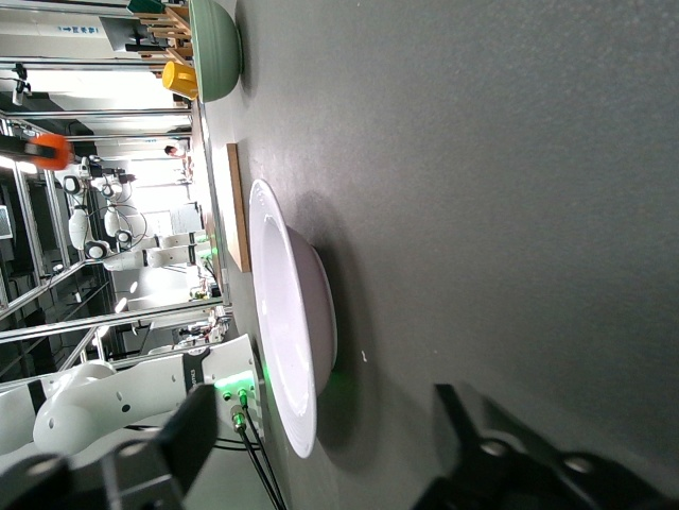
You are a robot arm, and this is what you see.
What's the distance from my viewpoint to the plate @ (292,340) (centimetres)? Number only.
37.4

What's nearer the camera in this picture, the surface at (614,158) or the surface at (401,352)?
surface at (614,158)

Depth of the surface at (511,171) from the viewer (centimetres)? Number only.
11.4

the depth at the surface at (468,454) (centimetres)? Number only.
10.6

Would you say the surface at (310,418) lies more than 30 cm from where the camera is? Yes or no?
No.

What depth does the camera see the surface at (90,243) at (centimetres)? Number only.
239.6

